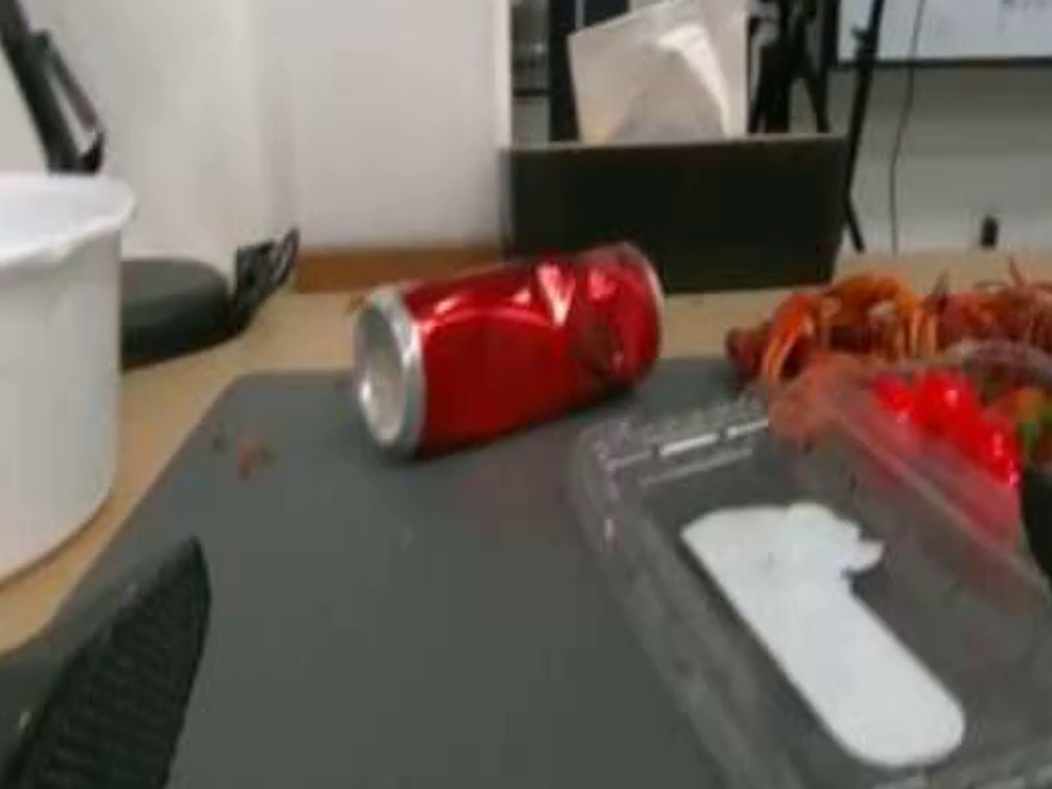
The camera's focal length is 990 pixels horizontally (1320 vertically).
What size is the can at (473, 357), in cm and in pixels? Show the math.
Actual size ≈ 14.9 cm
Opposite edges: (355, 381), (661, 321)
Size in pixels = √((661 − 355)² + (381 − 321)²) = 312 px
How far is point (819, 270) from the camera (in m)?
0.681
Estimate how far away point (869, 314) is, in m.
0.488
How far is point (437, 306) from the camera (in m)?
0.417
